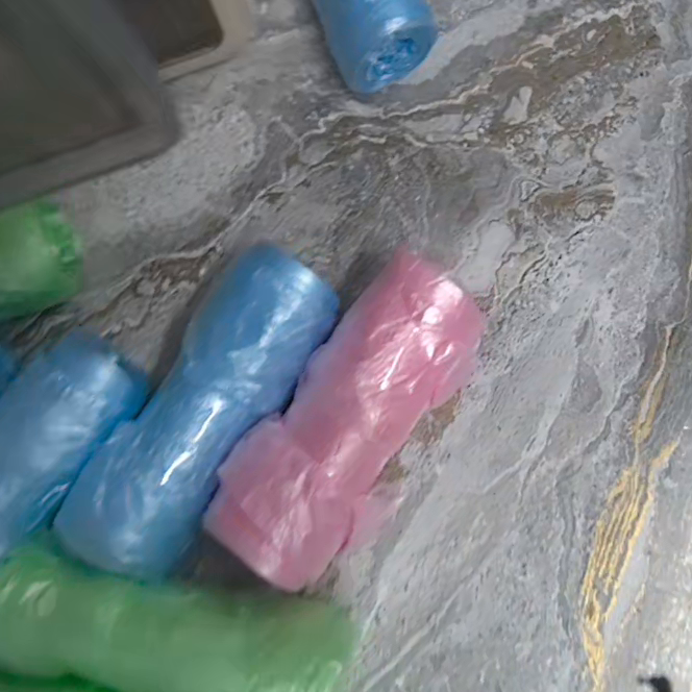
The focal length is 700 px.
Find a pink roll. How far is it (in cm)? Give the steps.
Position in the image: (295, 509)
Endpoints: (244, 562), (465, 295)
Apparent span = √((465 − 244)² + (562 − 295)²) = 347 px
Real span ≈ 9.9 cm
Distance from the camera = focal length × real span / apparent span = 700 × 9.9 / 347 = 20.0 cm
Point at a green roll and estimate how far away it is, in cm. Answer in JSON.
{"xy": [183, 648], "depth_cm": 19.7}
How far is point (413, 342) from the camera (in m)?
0.215
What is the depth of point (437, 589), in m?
0.235
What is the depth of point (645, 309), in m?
0.255
